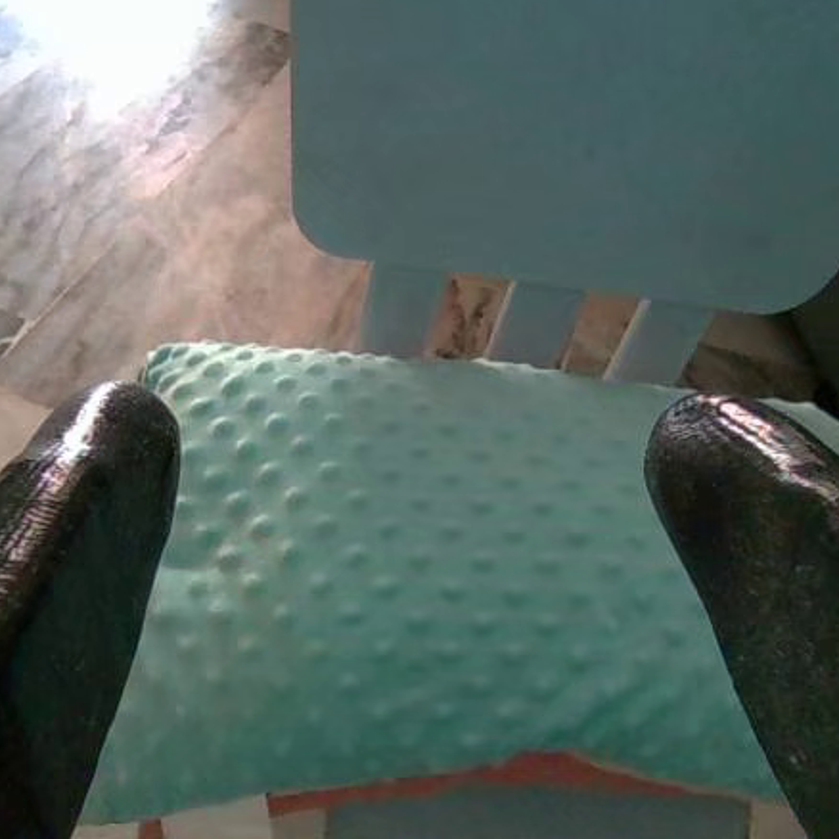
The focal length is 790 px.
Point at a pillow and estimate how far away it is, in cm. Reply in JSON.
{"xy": [418, 590], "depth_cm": 34.4}
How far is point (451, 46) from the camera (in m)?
0.38
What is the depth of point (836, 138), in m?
0.43
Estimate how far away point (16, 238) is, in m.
1.02
